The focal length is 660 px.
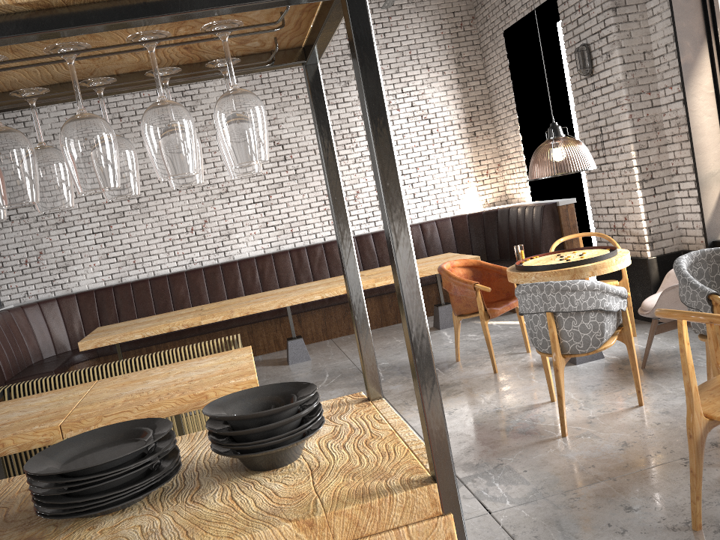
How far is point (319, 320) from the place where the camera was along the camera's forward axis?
802 centimetres

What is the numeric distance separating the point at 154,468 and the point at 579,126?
6028 mm

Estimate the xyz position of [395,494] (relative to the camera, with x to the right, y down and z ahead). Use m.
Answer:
(0.06, 0.40, 1.20)

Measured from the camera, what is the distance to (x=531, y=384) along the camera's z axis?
16.2 feet

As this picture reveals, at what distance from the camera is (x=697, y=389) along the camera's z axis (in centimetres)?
270

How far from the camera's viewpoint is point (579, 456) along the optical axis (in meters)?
3.61

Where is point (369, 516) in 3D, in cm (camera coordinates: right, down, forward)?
(2, 44, 119)

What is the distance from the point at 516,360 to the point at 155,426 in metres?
4.53

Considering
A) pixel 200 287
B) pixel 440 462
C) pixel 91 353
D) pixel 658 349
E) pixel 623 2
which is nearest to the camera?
pixel 440 462

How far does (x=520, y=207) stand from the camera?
8.08 meters

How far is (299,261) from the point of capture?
27.6ft

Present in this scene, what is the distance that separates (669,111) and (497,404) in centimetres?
309

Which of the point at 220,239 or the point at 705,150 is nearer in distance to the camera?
the point at 705,150

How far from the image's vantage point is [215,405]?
1.51m

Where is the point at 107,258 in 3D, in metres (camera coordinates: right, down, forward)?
(-3.23, -0.15, 8.45)

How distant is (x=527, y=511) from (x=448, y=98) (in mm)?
7000

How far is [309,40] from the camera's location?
155 centimetres

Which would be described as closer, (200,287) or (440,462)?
(440,462)

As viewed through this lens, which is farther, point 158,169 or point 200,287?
point 200,287

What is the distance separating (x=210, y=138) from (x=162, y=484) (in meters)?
7.69

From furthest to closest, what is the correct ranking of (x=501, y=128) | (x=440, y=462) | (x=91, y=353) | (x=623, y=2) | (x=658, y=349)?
(x=501, y=128)
(x=91, y=353)
(x=623, y=2)
(x=658, y=349)
(x=440, y=462)

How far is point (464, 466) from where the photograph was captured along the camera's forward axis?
12.3ft

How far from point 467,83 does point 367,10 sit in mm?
8499
